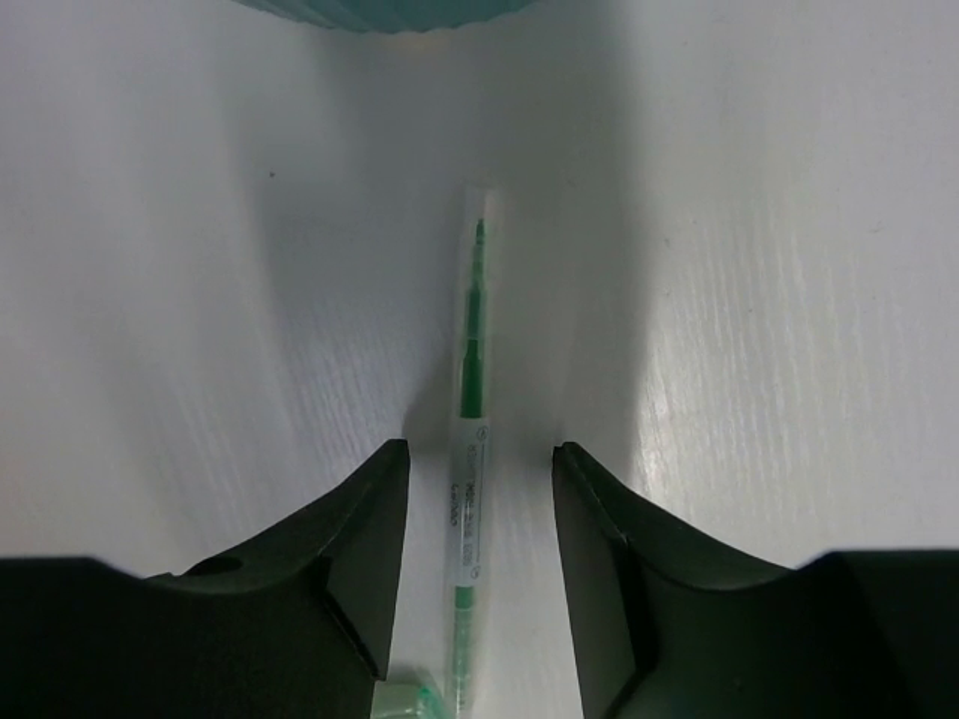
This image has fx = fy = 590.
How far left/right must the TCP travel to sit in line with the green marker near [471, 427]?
0.2cm left

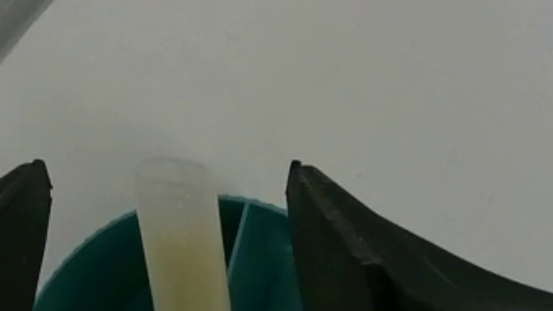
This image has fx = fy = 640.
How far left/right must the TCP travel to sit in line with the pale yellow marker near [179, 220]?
0.3cm right

